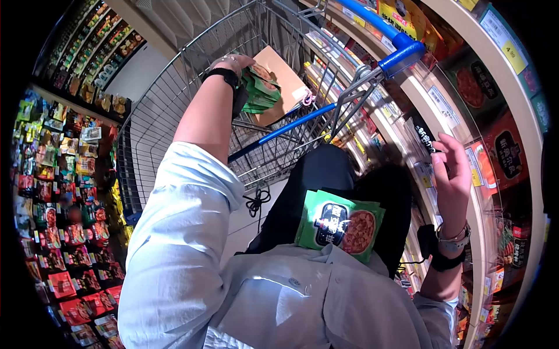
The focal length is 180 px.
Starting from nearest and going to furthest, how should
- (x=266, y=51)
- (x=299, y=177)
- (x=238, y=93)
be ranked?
(x=238, y=93) < (x=299, y=177) < (x=266, y=51)

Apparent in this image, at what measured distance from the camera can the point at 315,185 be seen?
397 millimetres

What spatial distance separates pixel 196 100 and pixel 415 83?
0.376 m

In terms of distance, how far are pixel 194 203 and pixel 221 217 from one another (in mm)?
39

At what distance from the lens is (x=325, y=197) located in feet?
1.133

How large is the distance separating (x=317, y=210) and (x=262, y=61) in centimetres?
47.0

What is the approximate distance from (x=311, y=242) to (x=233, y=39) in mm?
683

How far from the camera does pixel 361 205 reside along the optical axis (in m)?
0.326

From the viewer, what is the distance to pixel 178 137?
18.2 centimetres

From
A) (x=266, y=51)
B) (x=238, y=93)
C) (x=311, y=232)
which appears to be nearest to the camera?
(x=238, y=93)

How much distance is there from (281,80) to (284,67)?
45 mm

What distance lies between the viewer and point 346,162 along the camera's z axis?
429 millimetres

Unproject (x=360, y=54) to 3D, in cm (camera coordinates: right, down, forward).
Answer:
(22.8, -35.1, 40.6)

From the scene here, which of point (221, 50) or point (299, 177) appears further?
point (221, 50)

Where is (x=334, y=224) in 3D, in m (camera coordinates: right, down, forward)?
(0.103, 0.102, 0.333)

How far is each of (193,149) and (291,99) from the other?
1.114 feet

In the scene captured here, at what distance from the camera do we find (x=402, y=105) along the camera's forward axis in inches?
15.94

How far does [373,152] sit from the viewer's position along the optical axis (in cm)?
61.3

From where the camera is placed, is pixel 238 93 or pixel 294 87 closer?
pixel 238 93

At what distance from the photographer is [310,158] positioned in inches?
17.17

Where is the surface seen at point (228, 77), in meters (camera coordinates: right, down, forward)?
(-0.090, -0.160, 0.257)

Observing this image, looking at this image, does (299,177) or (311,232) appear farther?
(299,177)

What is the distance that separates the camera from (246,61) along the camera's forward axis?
0.325 meters
